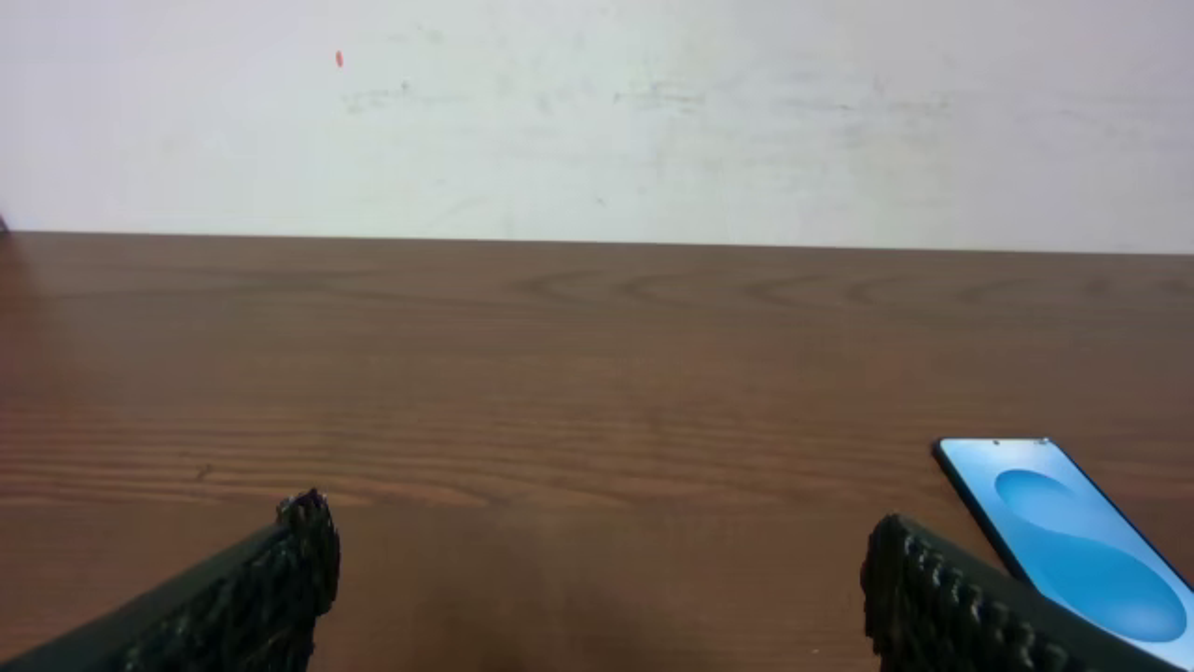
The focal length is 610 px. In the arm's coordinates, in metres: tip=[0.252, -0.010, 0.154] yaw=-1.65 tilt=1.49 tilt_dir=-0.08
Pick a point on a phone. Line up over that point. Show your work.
Phone: pixel (1068, 542)
Spot straight below the gripper: below the picture
Error right in the picture ~ 0.239 m
Error up in the picture ~ 0.139 m
Picture right, in the arm's axes = (cos(yaw), sin(yaw)) = (cos(-1.65), sin(-1.65)) = (-0.079, -0.997)
Picture up, in the arm's axes = (-sin(yaw), cos(yaw)) = (0.997, -0.079)
Move = error right * picture right + error up * picture up = 0.239 * (-0.079, -0.997) + 0.139 * (0.997, -0.079) = (0.120, -0.249) m
Goal = tip + move = (0.252, -0.010) + (0.120, -0.249) = (0.372, -0.259) m
Length of the move = sqrt(0.120**2 + (-0.249)**2) = 0.276 m
Lined up to begin with (within 0.02 m)? 0.276 >= 0.02, so no
